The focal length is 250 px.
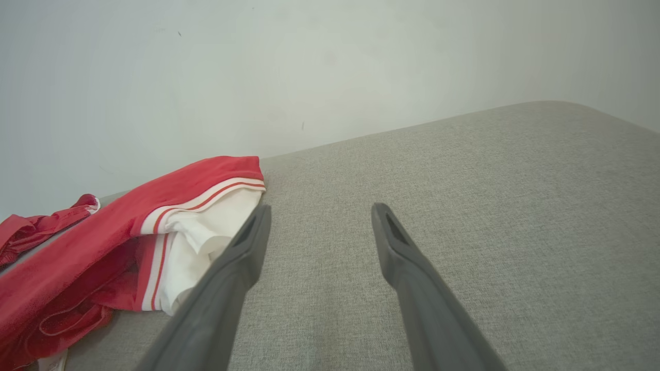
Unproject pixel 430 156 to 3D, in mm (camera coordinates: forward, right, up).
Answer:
(302, 119, 58)

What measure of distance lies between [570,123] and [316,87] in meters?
0.437

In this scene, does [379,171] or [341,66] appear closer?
[379,171]

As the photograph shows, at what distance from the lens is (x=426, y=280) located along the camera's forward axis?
0.073 metres

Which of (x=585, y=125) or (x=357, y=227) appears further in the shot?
(x=585, y=125)

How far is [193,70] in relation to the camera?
0.538 m

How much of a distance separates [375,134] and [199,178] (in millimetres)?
279

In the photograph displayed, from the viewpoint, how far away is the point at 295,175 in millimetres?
348

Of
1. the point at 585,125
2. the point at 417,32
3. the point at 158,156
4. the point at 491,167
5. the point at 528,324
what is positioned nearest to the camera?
the point at 528,324

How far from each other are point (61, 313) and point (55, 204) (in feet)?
2.932

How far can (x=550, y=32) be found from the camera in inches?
17.90

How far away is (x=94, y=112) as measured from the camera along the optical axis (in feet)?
1.966

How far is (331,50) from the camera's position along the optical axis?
1.645ft

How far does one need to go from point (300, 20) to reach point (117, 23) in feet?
1.271

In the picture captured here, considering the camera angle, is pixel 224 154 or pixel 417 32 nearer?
pixel 417 32

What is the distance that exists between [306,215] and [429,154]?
171 mm

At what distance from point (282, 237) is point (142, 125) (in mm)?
608

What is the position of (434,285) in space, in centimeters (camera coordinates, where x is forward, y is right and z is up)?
(7.1, 2.9, -2.3)

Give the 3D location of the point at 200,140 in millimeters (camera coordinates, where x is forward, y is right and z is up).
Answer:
(625, -329, 161)

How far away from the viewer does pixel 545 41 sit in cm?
46.3

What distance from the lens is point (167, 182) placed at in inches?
10.25

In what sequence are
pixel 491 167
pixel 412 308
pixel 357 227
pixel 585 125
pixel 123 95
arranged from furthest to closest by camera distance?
1. pixel 123 95
2. pixel 585 125
3. pixel 491 167
4. pixel 357 227
5. pixel 412 308

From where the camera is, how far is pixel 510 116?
36.2cm
